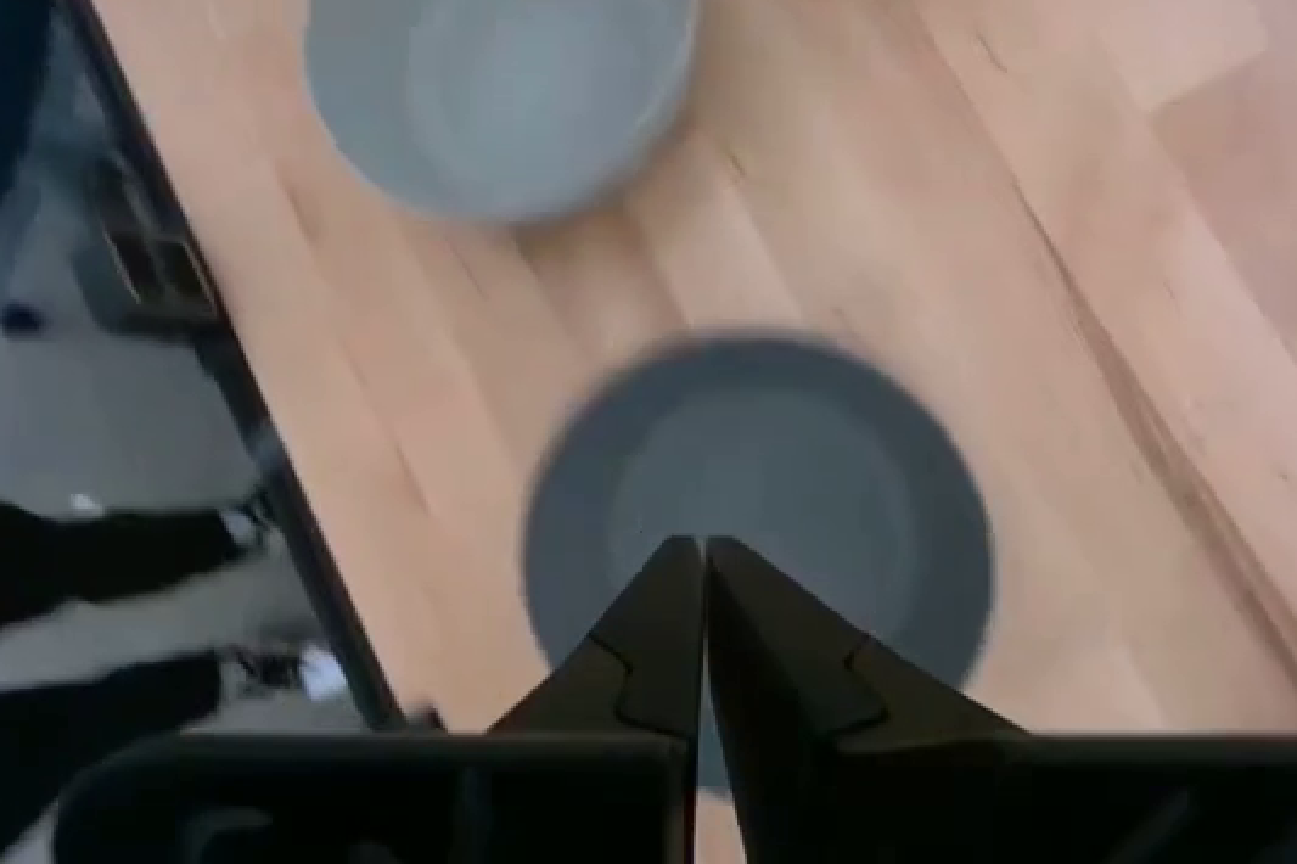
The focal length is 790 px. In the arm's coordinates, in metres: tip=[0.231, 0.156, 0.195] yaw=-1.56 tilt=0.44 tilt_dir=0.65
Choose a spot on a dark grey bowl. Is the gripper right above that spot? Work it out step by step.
Dark grey bowl: pixel (753, 439)
Where the gripper would land: (809, 475)
Error right in the image ≈ -0.022 m
Error up in the image ≈ 0.013 m
Image right, in the arm's axes = (cos(yaw), sin(yaw)) = (cos(-1.56), sin(-1.56)) = (0.011, -1.000)
Image up, in the arm's axes = (-sin(yaw), cos(yaw)) = (1.000, 0.011)
Move = error right × image right + error up × image up = -0.022 × (0.011, -1.000) + 0.013 × (1.000, 0.011) = (0.013, 0.022) m
New position = tip + move = (0.231, 0.156) + (0.013, 0.022) = (0.244, 0.178) m
Distance to move = √(0.013² + 0.022²) = 0.026 m
Lined up (within 0.02 m)? 0.026 ≥ 0.02, so no
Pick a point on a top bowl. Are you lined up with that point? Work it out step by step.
Top bowl: pixel (500, 93)
Where the gripper would land: (809, 475)
Error right in the image ≈ -0.133 m
Error up in the image ≈ 0.162 m
Image right, in the arm's axes = (cos(yaw), sin(yaw)) = (cos(-1.56), sin(-1.56)) = (0.011, -1.000)
Image up, in the arm's axes = (-sin(yaw), cos(yaw)) = (1.000, 0.011)
Move = error right × image right + error up × image up = -0.133 × (0.011, -1.000) + 0.162 × (1.000, 0.011) = (0.161, 0.135) m
New position = tip + move = (0.231, 0.156) + (0.161, 0.135) = (0.392, 0.291) m
Distance to move = √(0.161² + 0.135²) = 0.210 m
Lined up (within 0.02 m)? 0.210 ≥ 0.02, so no
